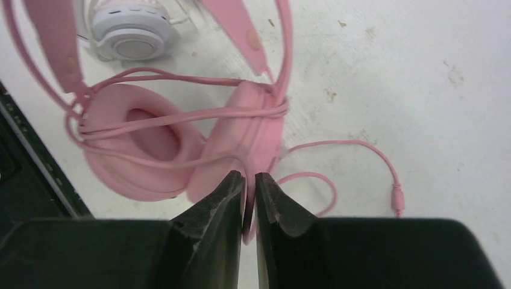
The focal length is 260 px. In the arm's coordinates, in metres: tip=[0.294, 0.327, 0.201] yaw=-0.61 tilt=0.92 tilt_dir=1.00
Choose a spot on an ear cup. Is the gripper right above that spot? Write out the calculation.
Ear cup: pixel (125, 102)
Going straight down, the gripper lands at: (258, 164)
Gap right in the picture ~ -0.108 m
Gap up in the picture ~ 0.056 m
Picture right, in the arm's axes = (cos(yaw), sin(yaw)) = (cos(-0.61), sin(-0.61)) = (0.820, -0.573)
Picture up, in the arm's axes = (-sin(yaw), cos(yaw)) = (0.573, 0.820)
Move = gap right * picture right + gap up * picture up = -0.108 * (0.820, -0.573) + 0.056 * (0.573, 0.820) = (-0.056, 0.108) m
New position = tip + move = (0.294, 0.327) + (-0.056, 0.108) = (0.238, 0.435) m
Length of the move = sqrt((-0.056)**2 + 0.108**2) = 0.122 m
Lined up (within 0.02 m)? 0.122 >= 0.02, so no
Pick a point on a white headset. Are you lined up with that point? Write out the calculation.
White headset: pixel (126, 31)
Going straight down, the gripper lands at: (258, 164)
Gap right in the picture ~ -0.140 m
Gap up in the picture ~ 0.146 m
Picture right, in the arm's axes = (cos(yaw), sin(yaw)) = (cos(-0.61), sin(-0.61)) = (0.820, -0.573)
Picture up, in the arm's axes = (-sin(yaw), cos(yaw)) = (0.573, 0.820)
Move = gap right * picture right + gap up * picture up = -0.140 * (0.820, -0.573) + 0.146 * (0.573, 0.820) = (-0.031, 0.200) m
New position = tip + move = (0.294, 0.327) + (-0.031, 0.200) = (0.263, 0.527) m
Length of the move = sqrt((-0.031)**2 + 0.200**2) = 0.202 m
Lined up (within 0.02 m)? 0.202 >= 0.02, so no
